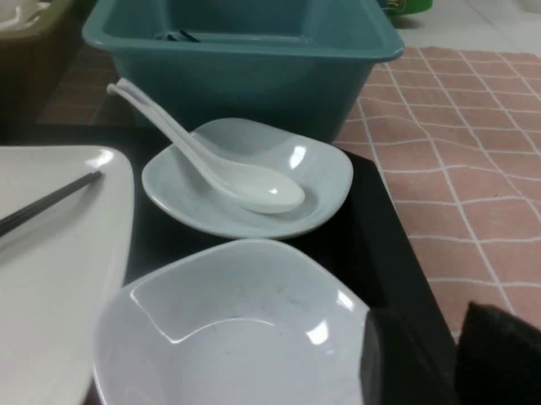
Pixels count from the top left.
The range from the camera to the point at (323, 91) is 39 cm.
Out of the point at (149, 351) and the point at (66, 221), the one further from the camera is the point at (66, 221).
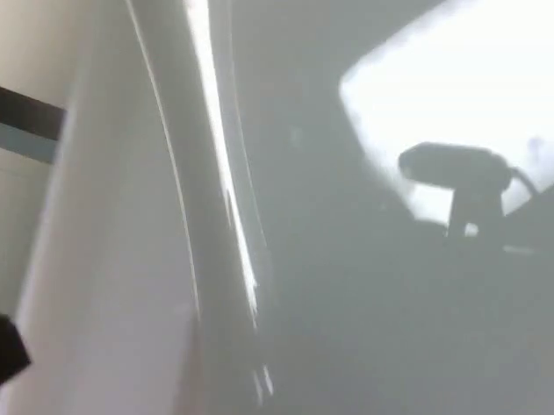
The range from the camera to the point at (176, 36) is 30 cm.
